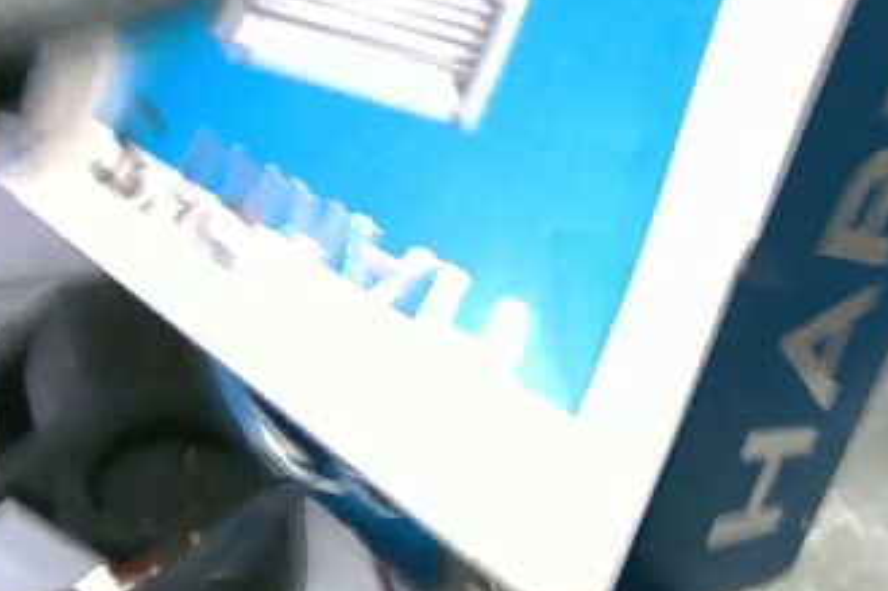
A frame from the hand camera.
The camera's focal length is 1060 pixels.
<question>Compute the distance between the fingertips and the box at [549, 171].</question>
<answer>7.0 cm.</answer>
